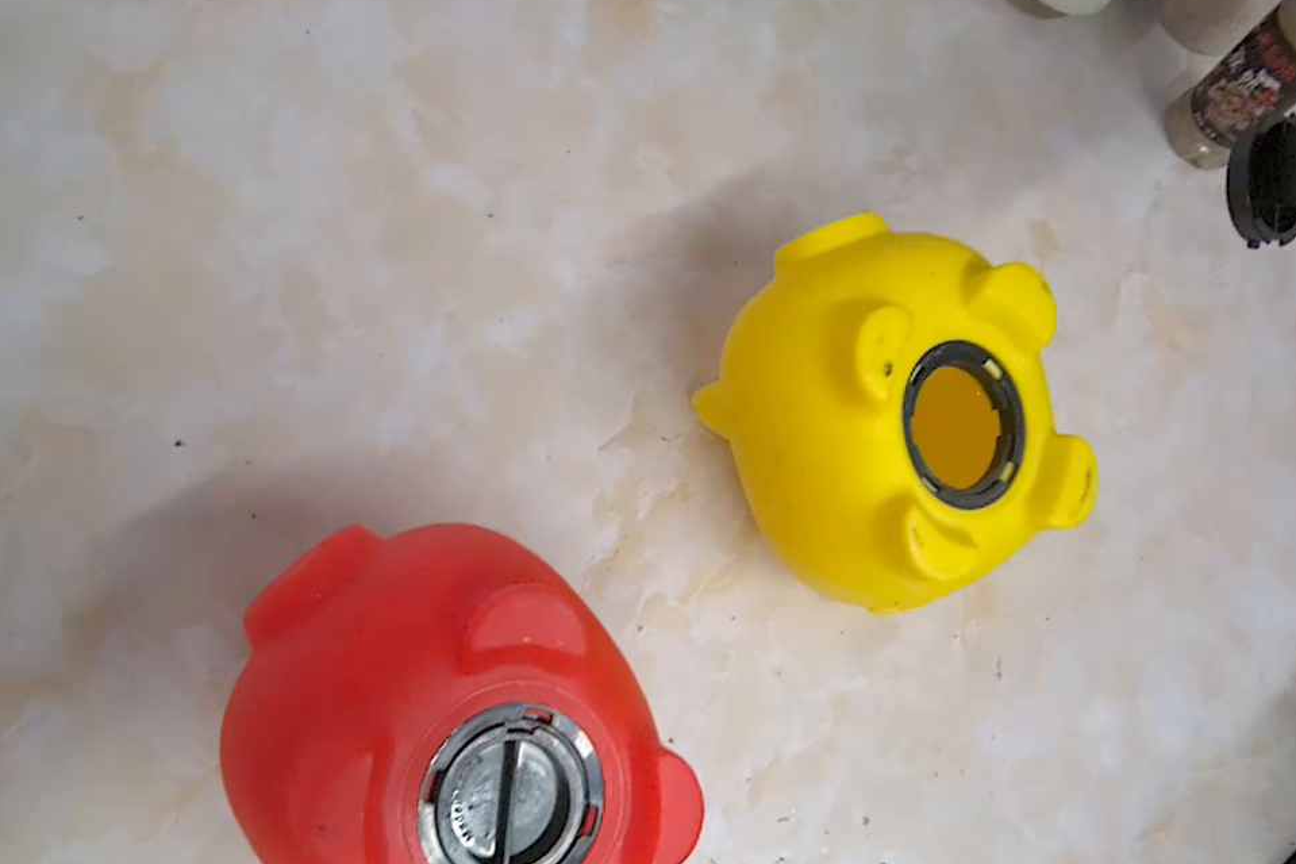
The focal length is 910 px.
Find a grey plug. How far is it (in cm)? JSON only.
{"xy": [506, 818], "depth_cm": 21.6}
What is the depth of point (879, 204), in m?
0.389
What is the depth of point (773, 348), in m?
0.275
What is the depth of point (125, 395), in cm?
29.5
